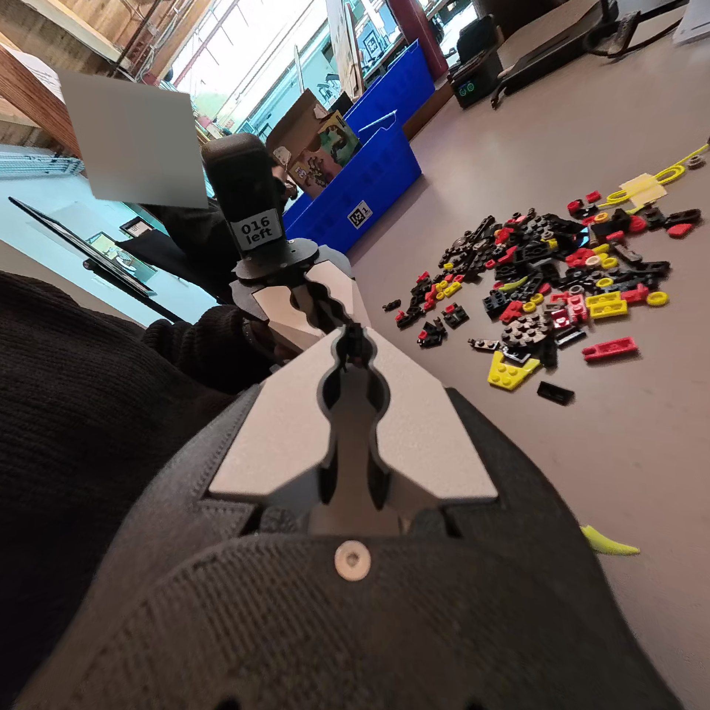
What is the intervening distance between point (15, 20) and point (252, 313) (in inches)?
214.99

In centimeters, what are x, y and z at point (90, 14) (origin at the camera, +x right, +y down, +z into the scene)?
(-328.5, -421.6, 369.4)

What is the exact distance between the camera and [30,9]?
3069 millimetres

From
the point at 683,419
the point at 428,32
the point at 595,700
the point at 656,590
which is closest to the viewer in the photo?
the point at 595,700

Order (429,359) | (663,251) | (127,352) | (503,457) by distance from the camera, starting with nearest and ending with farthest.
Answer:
(503,457), (663,251), (429,359), (127,352)

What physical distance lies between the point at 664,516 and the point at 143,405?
1.119 feet

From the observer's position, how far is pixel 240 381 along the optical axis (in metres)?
0.372

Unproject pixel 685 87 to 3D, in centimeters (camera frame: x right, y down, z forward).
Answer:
(26.5, -21.4, 23.9)

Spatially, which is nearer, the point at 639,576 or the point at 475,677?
the point at 475,677

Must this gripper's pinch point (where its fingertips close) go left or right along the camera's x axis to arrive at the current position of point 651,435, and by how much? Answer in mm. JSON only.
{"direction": "right", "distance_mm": 133}

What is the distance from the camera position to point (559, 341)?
0.184 metres

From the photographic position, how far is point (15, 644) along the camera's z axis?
5.48 inches

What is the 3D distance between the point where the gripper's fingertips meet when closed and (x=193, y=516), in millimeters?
109

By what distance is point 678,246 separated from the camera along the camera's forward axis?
0.565 ft

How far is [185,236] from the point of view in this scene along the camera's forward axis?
1.036 metres

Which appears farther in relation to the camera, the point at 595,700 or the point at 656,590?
the point at 656,590

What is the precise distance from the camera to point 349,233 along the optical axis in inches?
21.44

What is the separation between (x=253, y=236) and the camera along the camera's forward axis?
0.255m

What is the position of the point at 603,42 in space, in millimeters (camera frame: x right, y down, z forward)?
(307, -386, 368)

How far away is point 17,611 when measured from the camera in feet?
0.474

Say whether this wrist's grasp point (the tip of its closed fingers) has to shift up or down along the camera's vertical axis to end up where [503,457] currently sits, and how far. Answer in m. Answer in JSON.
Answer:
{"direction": "down", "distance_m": 0.039}

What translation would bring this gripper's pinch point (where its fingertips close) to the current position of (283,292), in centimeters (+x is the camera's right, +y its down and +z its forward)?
(-5.3, -3.2, 6.8)

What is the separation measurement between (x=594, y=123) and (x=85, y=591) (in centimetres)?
53.8

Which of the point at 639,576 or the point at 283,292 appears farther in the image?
the point at 283,292

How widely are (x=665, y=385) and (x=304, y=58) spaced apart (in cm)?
648.8

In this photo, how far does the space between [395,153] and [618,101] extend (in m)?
0.294

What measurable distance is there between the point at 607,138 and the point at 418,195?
259mm
